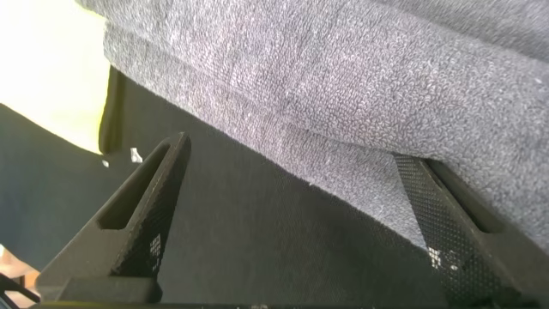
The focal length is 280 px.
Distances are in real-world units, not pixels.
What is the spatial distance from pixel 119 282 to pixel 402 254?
0.479 feet

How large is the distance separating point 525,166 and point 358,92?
0.205ft

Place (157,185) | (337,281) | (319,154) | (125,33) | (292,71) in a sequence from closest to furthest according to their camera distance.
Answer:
(157,185)
(292,71)
(319,154)
(337,281)
(125,33)

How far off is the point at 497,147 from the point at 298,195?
11.0cm

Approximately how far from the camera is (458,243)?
0.263 ft

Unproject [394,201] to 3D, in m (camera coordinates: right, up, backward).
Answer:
(0.060, -0.022, -0.137)

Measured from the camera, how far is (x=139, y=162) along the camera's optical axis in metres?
0.252

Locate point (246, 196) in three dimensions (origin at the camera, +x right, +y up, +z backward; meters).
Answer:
(-0.019, -0.028, -0.202)

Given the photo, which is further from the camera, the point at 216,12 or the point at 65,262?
the point at 216,12

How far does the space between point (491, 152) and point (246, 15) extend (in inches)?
4.63

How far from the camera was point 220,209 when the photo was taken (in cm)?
21.4

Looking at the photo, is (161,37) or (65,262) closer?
(65,262)

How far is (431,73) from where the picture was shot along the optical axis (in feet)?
0.338

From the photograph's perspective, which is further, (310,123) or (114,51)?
(114,51)

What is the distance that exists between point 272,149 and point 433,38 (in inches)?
3.82

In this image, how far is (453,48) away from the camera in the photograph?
0.342 ft

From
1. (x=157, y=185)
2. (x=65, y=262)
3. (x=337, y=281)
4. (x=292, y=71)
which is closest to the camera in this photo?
(x=65, y=262)

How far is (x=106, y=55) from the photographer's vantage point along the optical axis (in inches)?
8.83

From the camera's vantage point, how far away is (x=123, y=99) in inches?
9.99

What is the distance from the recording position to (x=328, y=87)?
121mm

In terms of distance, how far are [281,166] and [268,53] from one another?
0.068 meters

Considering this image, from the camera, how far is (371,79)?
0.367 ft

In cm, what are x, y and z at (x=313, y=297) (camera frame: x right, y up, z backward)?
(2.7, -9.3, -18.5)
